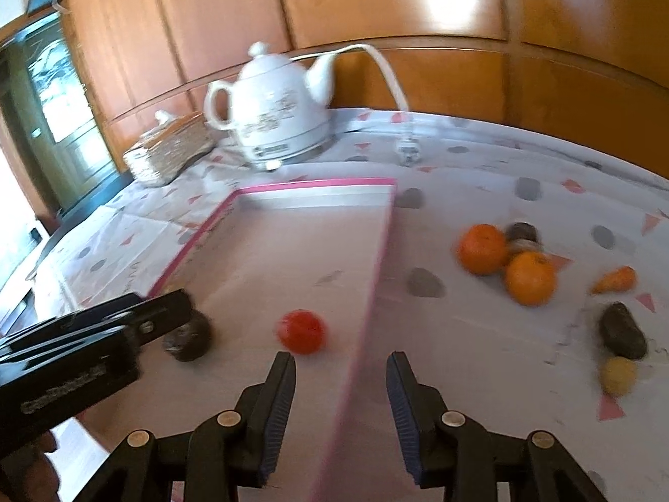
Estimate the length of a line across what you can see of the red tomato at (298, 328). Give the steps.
Physical size ~ 3.0 cm
Endpoints: (285, 315), (319, 349)
Size in pixels = sqrt((319 - 285)**2 + (349 - 315)**2) = 48 px
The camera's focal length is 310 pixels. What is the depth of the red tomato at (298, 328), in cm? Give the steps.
Distance from the camera = focal length * physical size / size in pixels = 310 * 3.0 / 48 = 19.4 cm
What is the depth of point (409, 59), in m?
0.384
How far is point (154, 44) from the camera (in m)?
0.557
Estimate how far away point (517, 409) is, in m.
0.148
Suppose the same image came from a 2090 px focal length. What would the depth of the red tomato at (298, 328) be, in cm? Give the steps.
Distance from the camera = focal length * physical size / size in pixels = 2090 * 3.0 / 48 = 130.6 cm
